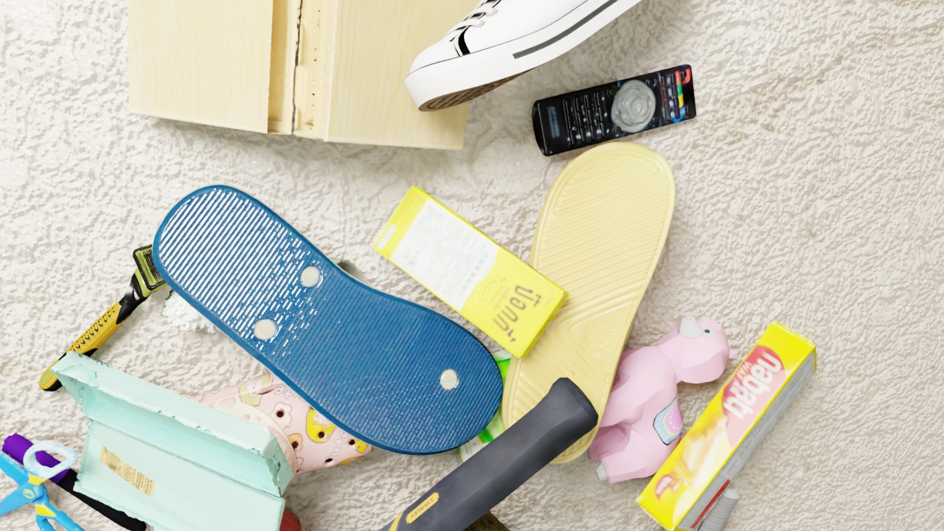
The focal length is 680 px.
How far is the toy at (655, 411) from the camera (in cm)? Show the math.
Edge pixels: (705, 318), (600, 479)
Physical size across the line of sight: about 17.3 cm
Apparent size = sqrt((705 - 600)^2 + (479 - 318)^2) = 192 px
Distance = focal length * physical size / apparent size = 680 * 17.3 / 192 = 61.3 cm
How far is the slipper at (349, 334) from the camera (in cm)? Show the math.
Edge pixels: (159, 229), (484, 427)
Physical size across the line of sight: about 29.3 cm
Apparent size = sqrt((484 - 159)^2 + (427 - 229)^2) = 381 px
Distance = focal length * physical size / apparent size = 680 * 29.3 / 381 = 52.3 cm
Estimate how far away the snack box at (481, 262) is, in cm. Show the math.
Edge pixels: (390, 217), (546, 327)
Physical size across the line of sight: about 14.7 cm
Apparent size = sqrt((546 - 390)^2 + (327 - 217)^2) = 191 px
Distance = focal length * physical size / apparent size = 680 * 14.7 / 191 = 52.3 cm
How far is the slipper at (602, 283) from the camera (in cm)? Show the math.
Edge pixels: (588, 149), (515, 423)
Physical size across the line of sight: about 23.3 cm
Apparent size = sqrt((588 - 515)^2 + (423 - 149)^2) = 284 px
Distance = focal length * physical size / apparent size = 680 * 23.3 / 284 = 55.8 cm
